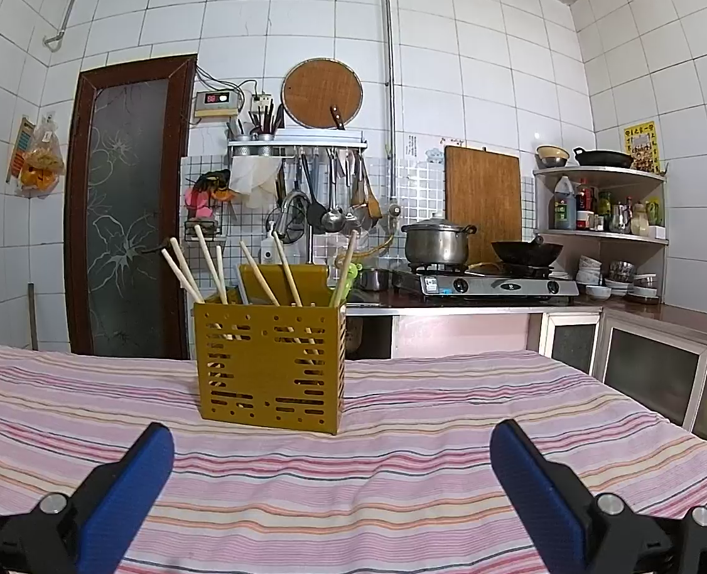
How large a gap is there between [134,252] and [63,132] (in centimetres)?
78.0

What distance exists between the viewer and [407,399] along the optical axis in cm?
44.7

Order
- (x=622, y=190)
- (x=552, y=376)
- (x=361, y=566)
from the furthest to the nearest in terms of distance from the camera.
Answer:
(x=622, y=190), (x=552, y=376), (x=361, y=566)

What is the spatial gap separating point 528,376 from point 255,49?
5.931ft

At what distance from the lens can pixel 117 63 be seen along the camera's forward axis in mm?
1443

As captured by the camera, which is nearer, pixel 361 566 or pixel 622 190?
pixel 361 566

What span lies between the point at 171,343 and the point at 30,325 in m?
0.812

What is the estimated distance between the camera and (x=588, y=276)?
1775 millimetres

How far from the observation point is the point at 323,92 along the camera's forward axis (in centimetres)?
163.3

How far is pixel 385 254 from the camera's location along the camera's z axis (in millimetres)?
1744

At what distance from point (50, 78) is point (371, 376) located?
2.224 metres

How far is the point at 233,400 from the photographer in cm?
38.2

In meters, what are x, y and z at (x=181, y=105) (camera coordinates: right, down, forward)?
(-0.783, -0.865, 1.535)

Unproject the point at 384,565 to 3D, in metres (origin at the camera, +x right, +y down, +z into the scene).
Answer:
(0.021, 0.166, 0.187)

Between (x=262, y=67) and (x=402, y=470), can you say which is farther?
(x=262, y=67)

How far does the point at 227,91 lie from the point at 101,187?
753 mm

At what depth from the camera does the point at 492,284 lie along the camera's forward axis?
1.331 metres

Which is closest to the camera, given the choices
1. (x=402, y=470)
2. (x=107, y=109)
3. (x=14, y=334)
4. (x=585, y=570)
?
(x=585, y=570)

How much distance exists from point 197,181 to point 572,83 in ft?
7.393

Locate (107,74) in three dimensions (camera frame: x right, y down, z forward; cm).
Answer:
(-121.0, -110.6, 144.2)

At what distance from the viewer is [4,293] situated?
4.062 feet

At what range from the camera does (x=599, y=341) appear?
136.4 cm

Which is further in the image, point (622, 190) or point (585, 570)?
point (622, 190)
